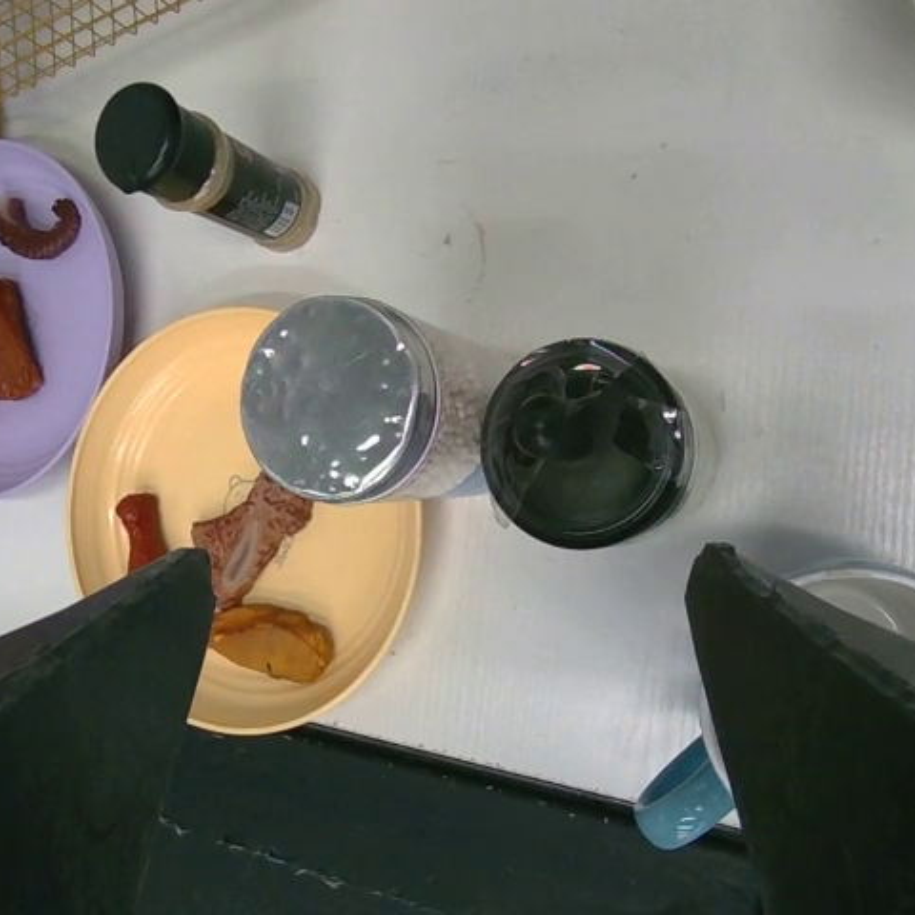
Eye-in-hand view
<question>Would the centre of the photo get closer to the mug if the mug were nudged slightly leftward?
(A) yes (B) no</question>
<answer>A</answer>
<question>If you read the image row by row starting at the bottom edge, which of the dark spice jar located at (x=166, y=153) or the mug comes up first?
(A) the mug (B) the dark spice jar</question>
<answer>A</answer>
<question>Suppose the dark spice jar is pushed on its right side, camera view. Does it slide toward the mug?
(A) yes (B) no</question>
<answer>B</answer>
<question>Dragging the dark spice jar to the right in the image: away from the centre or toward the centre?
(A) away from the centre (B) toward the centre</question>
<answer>B</answer>
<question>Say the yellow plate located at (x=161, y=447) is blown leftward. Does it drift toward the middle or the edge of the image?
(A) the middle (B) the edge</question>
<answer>B</answer>
